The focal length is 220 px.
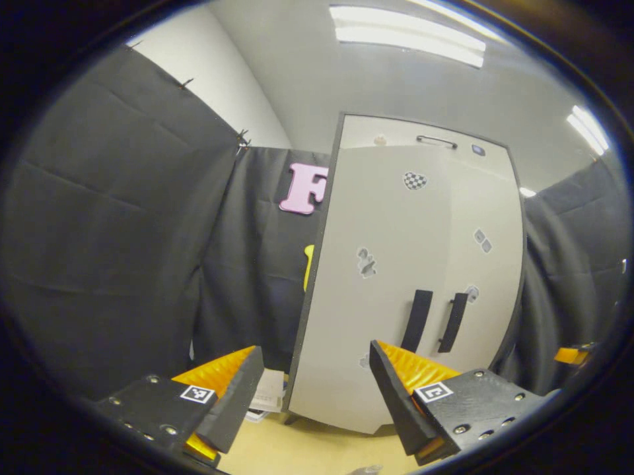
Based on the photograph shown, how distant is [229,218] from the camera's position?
108.2 cm

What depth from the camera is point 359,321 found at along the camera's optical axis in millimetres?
411

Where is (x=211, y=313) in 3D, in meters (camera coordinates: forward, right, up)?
(0.931, -0.547, -0.445)

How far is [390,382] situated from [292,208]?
43.54 inches

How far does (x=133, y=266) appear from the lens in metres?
0.609

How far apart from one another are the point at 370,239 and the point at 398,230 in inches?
2.53

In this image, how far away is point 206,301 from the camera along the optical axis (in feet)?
3.108

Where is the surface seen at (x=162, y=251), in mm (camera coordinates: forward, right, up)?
(755, -683, -69)

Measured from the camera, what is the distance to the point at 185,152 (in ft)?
2.648

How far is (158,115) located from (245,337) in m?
1.288

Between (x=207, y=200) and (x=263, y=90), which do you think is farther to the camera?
(x=263, y=90)

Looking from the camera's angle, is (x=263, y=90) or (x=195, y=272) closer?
(x=195, y=272)

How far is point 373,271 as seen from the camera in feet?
1.390

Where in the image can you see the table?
(296, 449)

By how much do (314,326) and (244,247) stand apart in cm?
73.1

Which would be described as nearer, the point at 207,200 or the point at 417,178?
the point at 417,178

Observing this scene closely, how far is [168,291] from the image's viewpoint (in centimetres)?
76.6

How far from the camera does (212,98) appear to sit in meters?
1.069
